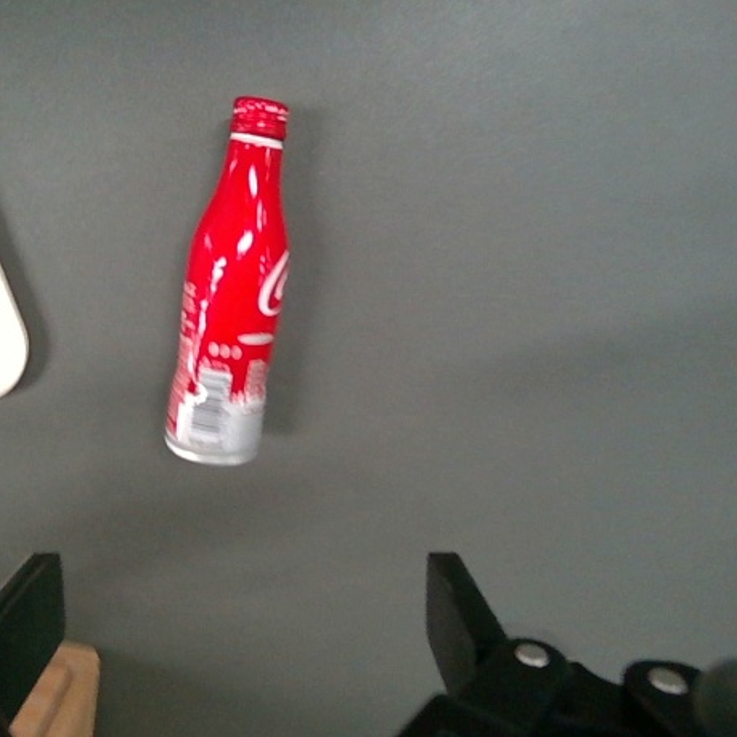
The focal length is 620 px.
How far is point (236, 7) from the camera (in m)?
0.32
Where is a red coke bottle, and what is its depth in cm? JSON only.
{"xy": [235, 278], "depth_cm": 30.4}
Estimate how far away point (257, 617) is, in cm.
41.0
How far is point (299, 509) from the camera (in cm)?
38.9
